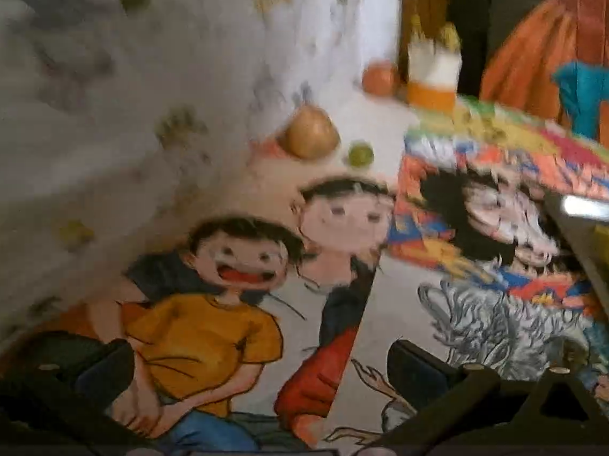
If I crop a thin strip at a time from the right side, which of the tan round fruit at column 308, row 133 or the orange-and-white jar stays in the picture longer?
the tan round fruit

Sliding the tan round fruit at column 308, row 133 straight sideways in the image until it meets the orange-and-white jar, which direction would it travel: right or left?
right

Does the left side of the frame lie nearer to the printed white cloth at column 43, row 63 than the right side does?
yes

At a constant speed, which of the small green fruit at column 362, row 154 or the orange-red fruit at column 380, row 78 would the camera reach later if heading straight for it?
the orange-red fruit

